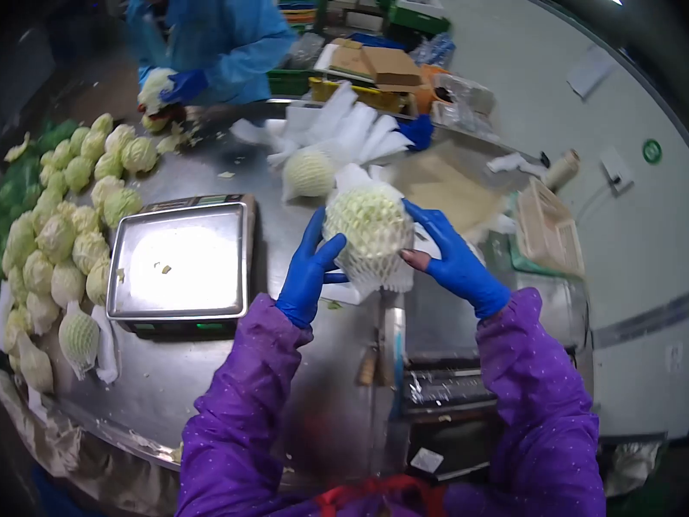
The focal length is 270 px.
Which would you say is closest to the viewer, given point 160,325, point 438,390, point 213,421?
point 213,421

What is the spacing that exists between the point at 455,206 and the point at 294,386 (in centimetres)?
59.7

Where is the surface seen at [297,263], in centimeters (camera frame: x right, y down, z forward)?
(-5.7, 0.6, 32.2)

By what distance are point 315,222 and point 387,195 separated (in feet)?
0.342

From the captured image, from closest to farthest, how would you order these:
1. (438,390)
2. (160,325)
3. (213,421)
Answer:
(213,421) < (438,390) < (160,325)

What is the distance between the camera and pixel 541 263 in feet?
1.895

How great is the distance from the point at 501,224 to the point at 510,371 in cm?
48.8

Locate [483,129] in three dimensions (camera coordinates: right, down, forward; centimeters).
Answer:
(75.5, -70.9, 118.3)

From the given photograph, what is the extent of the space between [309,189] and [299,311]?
37.8 centimetres

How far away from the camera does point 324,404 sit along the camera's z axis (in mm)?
499

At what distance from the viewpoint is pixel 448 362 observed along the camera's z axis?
1.312 feet

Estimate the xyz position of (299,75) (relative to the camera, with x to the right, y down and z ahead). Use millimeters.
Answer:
(-354, -1409, 1664)

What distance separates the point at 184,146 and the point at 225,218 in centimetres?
42.1

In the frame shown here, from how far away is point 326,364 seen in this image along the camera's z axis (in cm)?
53.3

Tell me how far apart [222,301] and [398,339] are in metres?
0.322

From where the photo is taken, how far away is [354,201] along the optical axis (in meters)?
0.328

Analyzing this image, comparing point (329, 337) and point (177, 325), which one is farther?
point (329, 337)

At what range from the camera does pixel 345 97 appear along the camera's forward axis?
0.731 metres

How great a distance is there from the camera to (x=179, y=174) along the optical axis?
0.653 meters

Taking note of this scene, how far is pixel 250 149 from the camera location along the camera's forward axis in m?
0.711

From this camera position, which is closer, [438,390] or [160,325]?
[438,390]

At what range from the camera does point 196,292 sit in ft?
1.470
